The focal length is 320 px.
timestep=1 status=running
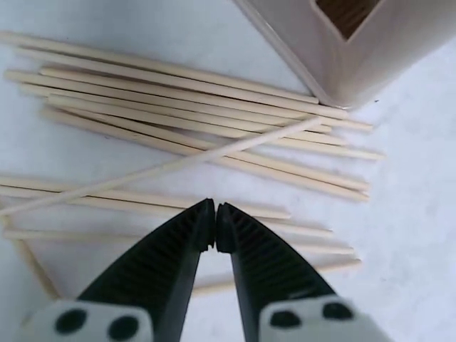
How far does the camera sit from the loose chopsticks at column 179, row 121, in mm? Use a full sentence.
Measured from the camera, the loose chopsticks at column 179, row 121 are 187 millimetres away.
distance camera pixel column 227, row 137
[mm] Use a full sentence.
In camera coordinates, pixel column 227, row 137 has a depth of 189 millimetres.
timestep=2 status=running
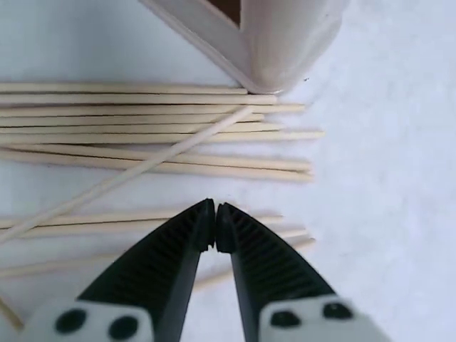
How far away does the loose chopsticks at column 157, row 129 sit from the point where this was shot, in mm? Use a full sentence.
The loose chopsticks at column 157, row 129 appear at a camera distance of 189 millimetres.
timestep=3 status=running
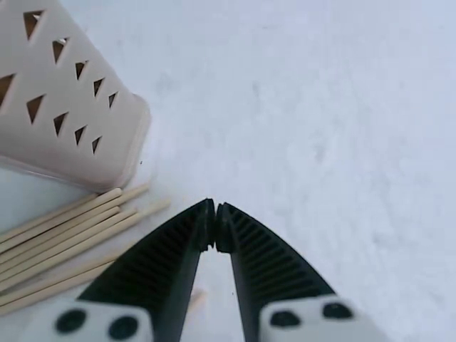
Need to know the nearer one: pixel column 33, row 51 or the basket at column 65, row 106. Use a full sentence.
Of pixel column 33, row 51 and the basket at column 65, row 106, the lower depth value goes to pixel column 33, row 51.
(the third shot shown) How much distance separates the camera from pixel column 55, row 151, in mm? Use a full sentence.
From where the picture was taken, pixel column 55, row 151 is about 143 millimetres away.
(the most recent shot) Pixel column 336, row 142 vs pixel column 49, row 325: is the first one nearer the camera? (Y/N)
N.
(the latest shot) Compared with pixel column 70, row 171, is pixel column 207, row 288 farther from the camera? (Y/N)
Y.
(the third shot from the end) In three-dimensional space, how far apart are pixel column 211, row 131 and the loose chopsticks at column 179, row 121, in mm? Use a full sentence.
distance from pixel column 211, row 131 to the loose chopsticks at column 179, row 121 is roughly 19 millimetres
